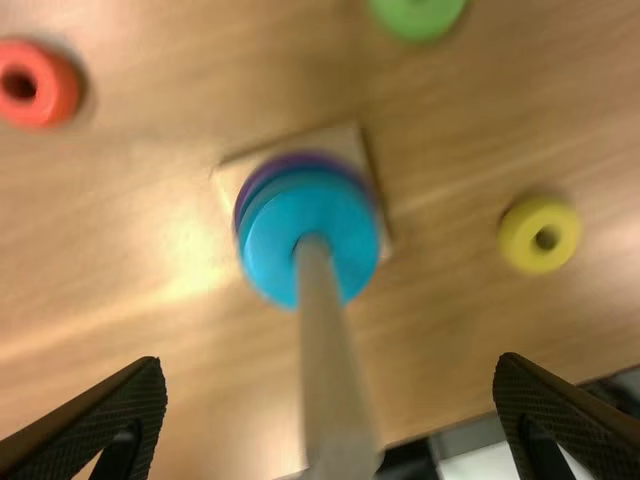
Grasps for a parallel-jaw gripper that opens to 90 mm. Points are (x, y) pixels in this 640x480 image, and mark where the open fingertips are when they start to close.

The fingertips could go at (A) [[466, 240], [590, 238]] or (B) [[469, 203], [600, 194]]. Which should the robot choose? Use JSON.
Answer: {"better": "A", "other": "slips"}

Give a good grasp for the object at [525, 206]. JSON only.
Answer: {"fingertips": [[501, 275], [561, 183]]}

